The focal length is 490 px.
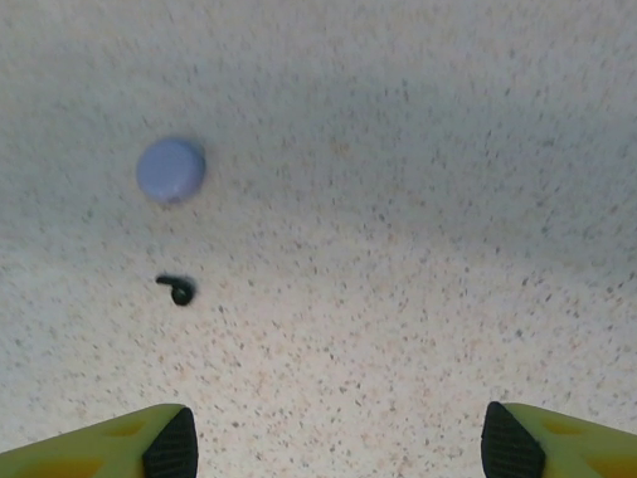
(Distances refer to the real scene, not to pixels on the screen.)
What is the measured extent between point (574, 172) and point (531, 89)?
0.07 meters

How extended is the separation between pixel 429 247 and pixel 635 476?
25.2 cm

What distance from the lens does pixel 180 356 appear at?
328 millimetres

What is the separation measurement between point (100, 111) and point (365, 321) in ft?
0.92

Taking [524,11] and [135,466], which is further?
[524,11]

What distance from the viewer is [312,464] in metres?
0.29

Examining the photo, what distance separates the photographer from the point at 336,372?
0.30 meters

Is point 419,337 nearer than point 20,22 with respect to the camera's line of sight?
Yes

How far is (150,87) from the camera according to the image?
407mm

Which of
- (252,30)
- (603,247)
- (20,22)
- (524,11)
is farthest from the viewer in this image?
(20,22)

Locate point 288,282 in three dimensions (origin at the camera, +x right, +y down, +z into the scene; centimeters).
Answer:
(-1.9, 2.9, 32.8)

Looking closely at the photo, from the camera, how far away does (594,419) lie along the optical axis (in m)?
0.27

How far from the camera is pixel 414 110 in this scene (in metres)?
0.35

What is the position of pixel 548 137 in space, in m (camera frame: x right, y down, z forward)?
(0.153, -0.067, 0.323)

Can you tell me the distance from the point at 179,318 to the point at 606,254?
0.905ft

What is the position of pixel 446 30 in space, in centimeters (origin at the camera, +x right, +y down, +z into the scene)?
(9.5, -15.5, 36.5)

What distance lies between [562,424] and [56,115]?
45.1cm

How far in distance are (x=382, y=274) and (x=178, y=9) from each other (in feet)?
0.97

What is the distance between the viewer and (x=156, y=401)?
321mm

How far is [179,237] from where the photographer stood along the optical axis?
14.05 inches

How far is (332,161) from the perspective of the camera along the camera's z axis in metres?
0.35

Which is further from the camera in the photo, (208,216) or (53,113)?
(53,113)

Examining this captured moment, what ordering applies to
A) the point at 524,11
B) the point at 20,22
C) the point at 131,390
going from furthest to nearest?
the point at 20,22, the point at 524,11, the point at 131,390
